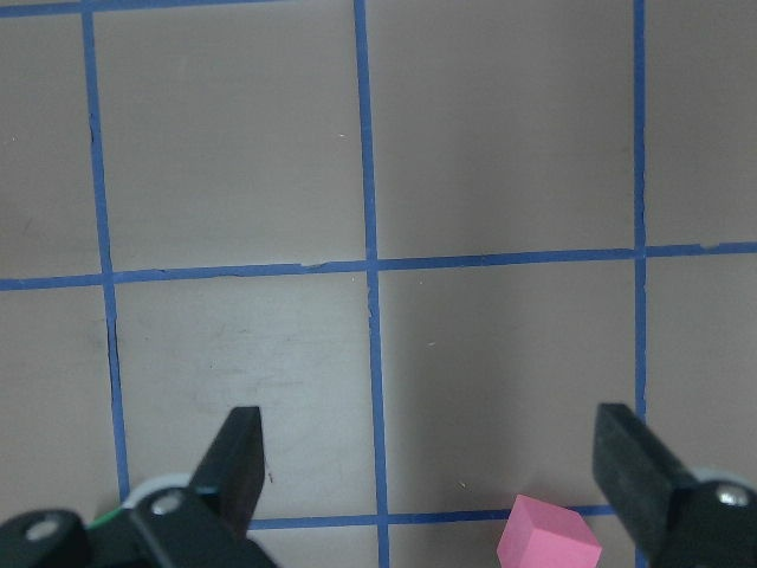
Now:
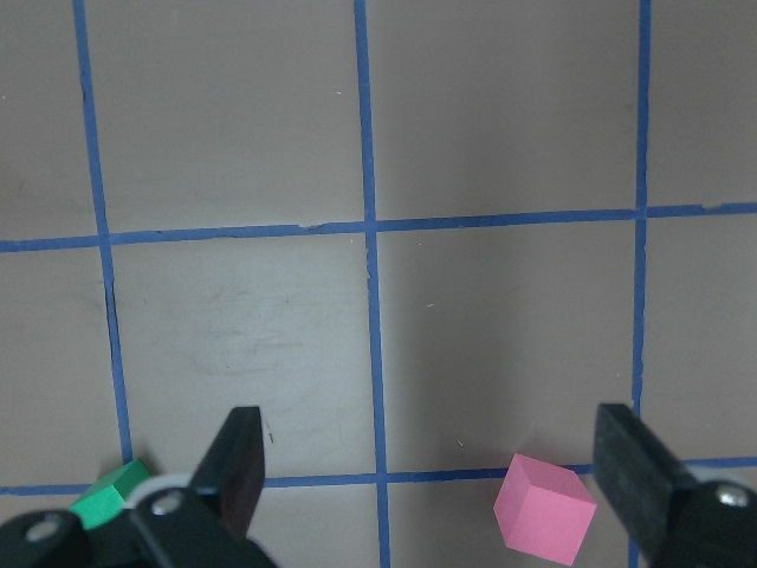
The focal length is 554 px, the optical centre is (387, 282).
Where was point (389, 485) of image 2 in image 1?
[390, 527]
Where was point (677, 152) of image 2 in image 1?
[674, 192]
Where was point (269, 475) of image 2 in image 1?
[268, 516]
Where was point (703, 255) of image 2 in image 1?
[702, 293]
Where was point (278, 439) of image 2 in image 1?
[278, 479]
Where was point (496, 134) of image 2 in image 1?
[495, 175]
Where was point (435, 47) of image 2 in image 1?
[436, 92]
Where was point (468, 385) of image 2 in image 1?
[470, 424]
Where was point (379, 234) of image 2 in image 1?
[380, 273]
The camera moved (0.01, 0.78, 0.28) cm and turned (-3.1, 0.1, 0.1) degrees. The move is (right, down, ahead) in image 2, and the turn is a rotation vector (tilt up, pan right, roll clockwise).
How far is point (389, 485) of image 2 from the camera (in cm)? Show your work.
Same point in image 1: (390, 527)
Lens distortion: small
Corrected for the turn = (390, 527) rotated by (3.1, -0.1, -0.1) degrees = (389, 492)
Parallax in y = 492 − 485 = 7 px, too small to triangulate
Estimated depth ≈ 52.0 cm
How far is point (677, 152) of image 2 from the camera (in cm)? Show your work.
Same point in image 1: (674, 192)
Lens distortion: small
Corrected for the turn = (674, 192) rotated by (3.1, -0.1, -0.1) degrees = (676, 161)
Parallax in y = 161 − 152 = 9 px, too small to triangulate
Estimated depth ≈ 47.7 cm
